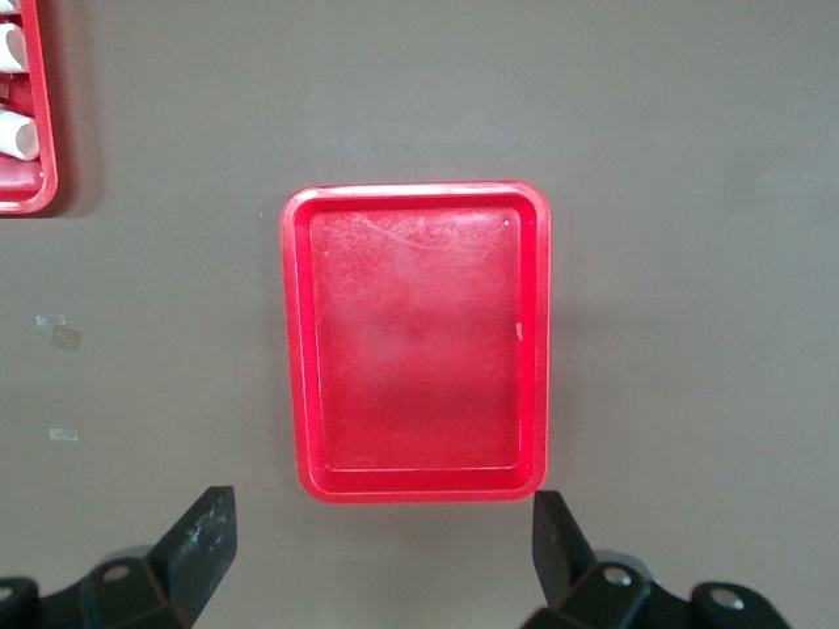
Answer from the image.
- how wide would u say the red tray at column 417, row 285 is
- around 26.7 cm
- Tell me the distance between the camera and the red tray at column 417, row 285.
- around 53.9 cm
